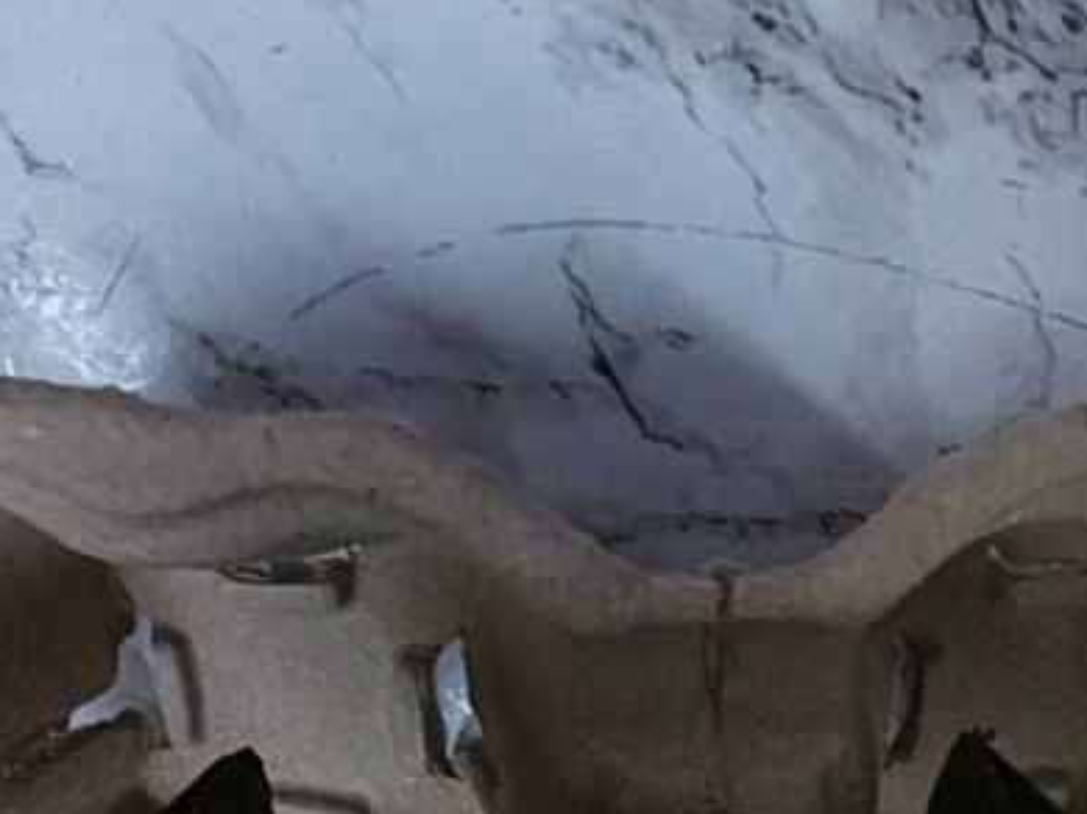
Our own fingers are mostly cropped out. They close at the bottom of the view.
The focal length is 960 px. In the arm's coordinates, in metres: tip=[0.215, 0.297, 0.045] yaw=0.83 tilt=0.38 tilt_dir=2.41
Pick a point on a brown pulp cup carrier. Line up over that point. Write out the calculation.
Brown pulp cup carrier: at (681, 812)
Going straight down, the gripper lands at: (603, 811)
Gap right in the image ≈ 0.007 m
Gap up in the image ≈ 0.005 m
Image right, in the arm's axes = (cos(yaw), sin(yaw)) = (cos(0.83), sin(0.83)) = (0.675, 0.738)
Image up, in the arm's axes = (-sin(yaw), cos(yaw)) = (-0.738, 0.675)
Move = gap right × image right + gap up × image up = 0.007 × (0.675, 0.738) + 0.005 × (-0.738, 0.675) = (0.001, 0.009) m
New position = tip + move = (0.215, 0.297) + (0.001, 0.009) = (0.216, 0.306) m
Distance to move = √(0.001² + 0.009²) = 0.009 m
Lined up before the move (within 0.02 m)? 0.009 < 0.02, so yes
